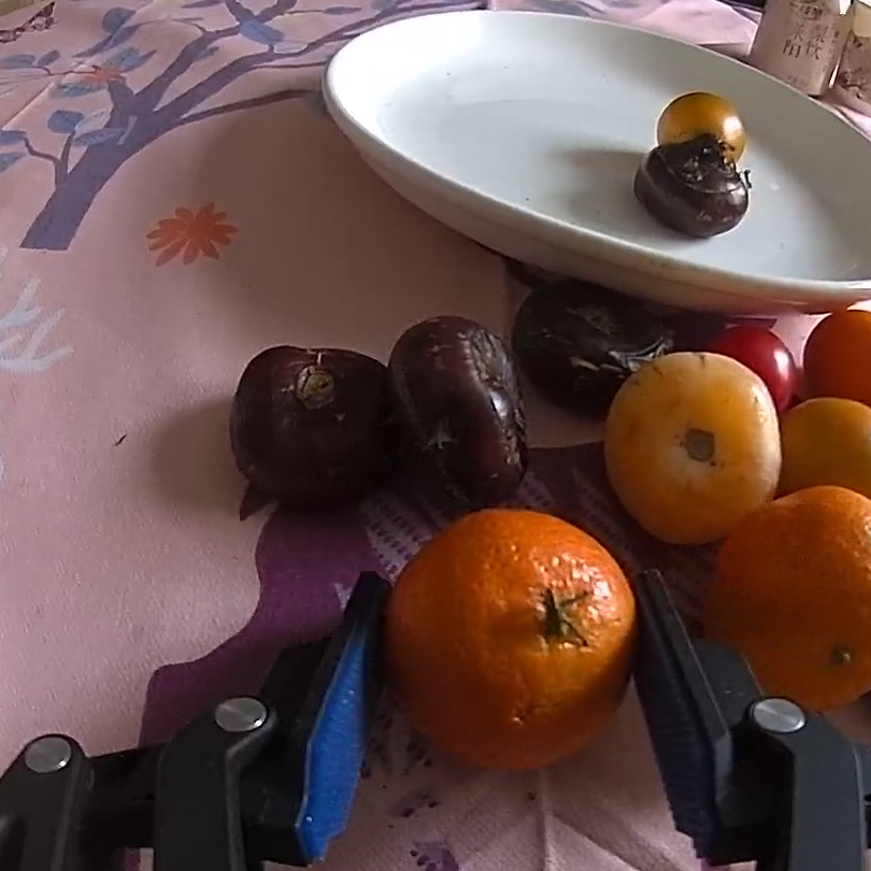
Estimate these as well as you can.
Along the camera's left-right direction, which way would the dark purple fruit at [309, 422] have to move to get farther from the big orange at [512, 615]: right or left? left
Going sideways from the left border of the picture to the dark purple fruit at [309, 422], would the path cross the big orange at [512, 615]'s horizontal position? no
